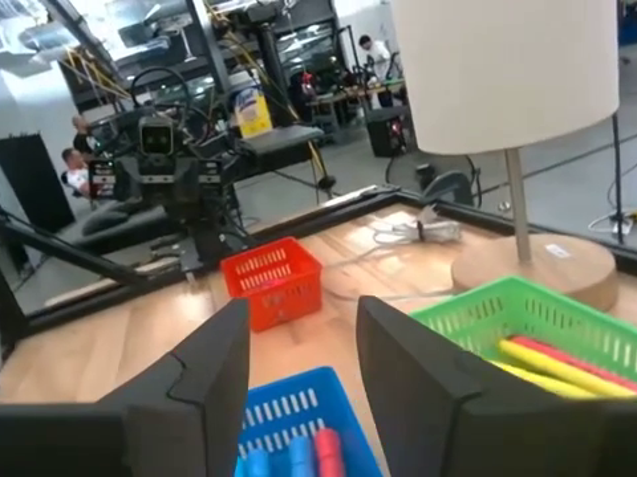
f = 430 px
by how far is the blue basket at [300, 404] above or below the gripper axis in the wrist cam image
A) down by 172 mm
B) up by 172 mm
A
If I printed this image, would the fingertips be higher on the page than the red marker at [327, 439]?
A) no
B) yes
B
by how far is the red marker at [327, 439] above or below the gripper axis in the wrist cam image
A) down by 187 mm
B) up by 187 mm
A
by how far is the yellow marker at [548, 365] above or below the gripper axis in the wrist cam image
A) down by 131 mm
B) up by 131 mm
A
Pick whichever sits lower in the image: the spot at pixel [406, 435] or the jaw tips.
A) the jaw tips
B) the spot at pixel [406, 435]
B
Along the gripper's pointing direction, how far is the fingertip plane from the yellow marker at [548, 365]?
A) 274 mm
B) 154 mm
B
